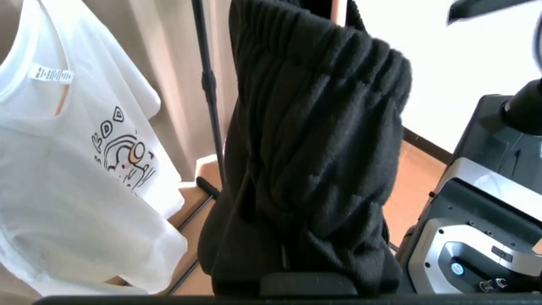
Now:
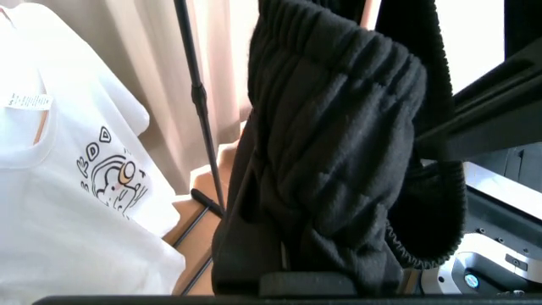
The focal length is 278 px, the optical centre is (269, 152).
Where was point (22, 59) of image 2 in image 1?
[48, 37]
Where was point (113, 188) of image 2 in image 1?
[123, 166]
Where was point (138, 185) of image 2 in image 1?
[146, 166]
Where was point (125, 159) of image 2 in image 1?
[136, 140]
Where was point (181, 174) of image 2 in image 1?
[187, 161]
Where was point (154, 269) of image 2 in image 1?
[158, 247]
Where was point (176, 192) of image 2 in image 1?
[182, 178]
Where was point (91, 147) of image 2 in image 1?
[105, 125]
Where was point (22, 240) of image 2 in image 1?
[43, 200]
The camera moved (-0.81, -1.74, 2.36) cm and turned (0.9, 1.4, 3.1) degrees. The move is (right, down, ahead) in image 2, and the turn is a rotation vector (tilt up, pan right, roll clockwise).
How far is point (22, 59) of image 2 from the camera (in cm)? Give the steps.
Same point in image 1: (48, 37)
Lens distortion: small
With the camera's turn undone = (48, 37) rotated by (-0.9, -1.4, -3.1) degrees = (32, 52)
Shift in x = 32 - 22 = 10 px
Pixels from centre = 32 - 269 = -237 px
Depth = (focal length * move right - pixels from centre * move ahead) / shift = (278 * (-0.81) - (-237) * 2.36) / 10 = (-225.18 - (-559.32)) / 10 = 334.14 / 10 = 33.4 cm
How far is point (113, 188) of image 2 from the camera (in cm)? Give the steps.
Same point in image 1: (123, 166)
Lens distortion: small
With the camera's turn undone = (123, 166) rotated by (-0.9, -1.4, -3.1) degrees = (115, 179)
Shift in y = 179 - 188 = -9 px, too small to triangulate
Estimated depth ≈ 58.4 cm
